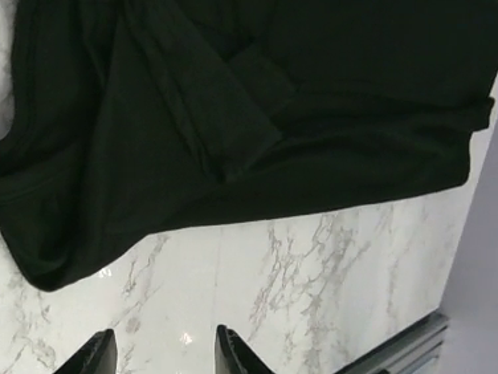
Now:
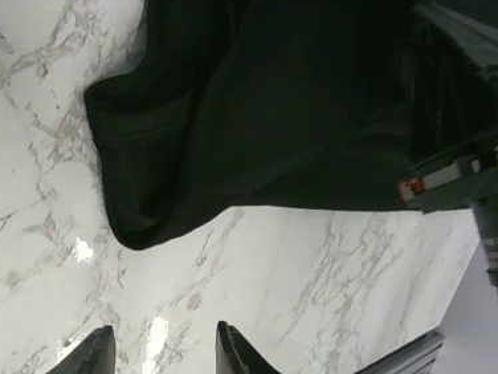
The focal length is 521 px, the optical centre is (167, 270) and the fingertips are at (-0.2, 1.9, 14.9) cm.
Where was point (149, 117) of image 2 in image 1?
[34, 172]
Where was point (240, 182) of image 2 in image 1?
[149, 212]
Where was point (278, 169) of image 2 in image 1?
[189, 193]
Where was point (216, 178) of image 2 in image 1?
[121, 214]
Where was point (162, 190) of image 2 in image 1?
[64, 234]
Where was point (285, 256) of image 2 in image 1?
[227, 269]
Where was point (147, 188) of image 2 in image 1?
[44, 236]
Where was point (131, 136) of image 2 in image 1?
[21, 191]
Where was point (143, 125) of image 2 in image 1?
[31, 180]
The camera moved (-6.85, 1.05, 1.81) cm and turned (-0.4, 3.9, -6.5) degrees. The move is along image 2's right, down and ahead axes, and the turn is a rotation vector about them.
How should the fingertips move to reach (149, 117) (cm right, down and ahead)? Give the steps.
In image 1: (34, 172)
Lens distortion: small
Corrected for the turn = (34, 172) rotated by (0.4, -3.9, 6.5) degrees = (8, 150)
Disparity in x = 8 - 149 = -141 px
Pixels from centre = 8 - 167 = -159 px
Depth = (focal length * move right - pixels from centre * move ahead) / disparity = (521 * (-6.85) - (-159) * 1.81) / (-141) = (-3568.85 - (-287.79)) / (-141) = -3281.06 / (-141) = 23.3 cm
Right of the camera = (x - centre x) * depth / focal length = (149 - 167) * 23.3 / 521 = -0.8 cm
Down from the camera = (y - centre y) * depth / focal length = (117 - 270) * 23.3 / 521 = -6.8 cm
From the fingertips = (right, down, depth) - fingertips = (-0.8, -6.8, 23.3) - (-0.2, 1.9, 14.9) = (-0.6, -8.7, 8.4) cm
Between the fingers? no
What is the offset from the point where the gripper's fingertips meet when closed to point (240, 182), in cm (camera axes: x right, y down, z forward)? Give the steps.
In image 1: (149, 212)
Lens distortion: small
Corrected for the turn = (149, 212) rotated by (0.4, -3.9, 6.5) degrees = (120, 204)
Disparity in x = 120 - 240 = -120 px
Pixels from centre = 120 - 167 = -47 px
Depth = (focal length * move right - pixels from centre * move ahead) / disparity = (521 * (-6.85) - (-47) * 1.81) / (-120) = (-3568.85 - (-85.07)) / (-120) = -3483.78 / (-120) = 29.0 cm
Right of the camera = (x - centre x) * depth / focal length = (240 - 167) * 29.0 / 521 = 4.1 cm
Down from the camera = (y - centre y) * depth / focal length = (182 - 270) * 29.0 / 521 = -4.9 cm
From the fingertips = (right, down, depth) - fingertips = (4.1, -4.9, 29.0) - (-0.2, 1.9, 14.9) = (4.3, -6.8, 14.1) cm
Between the fingers? no
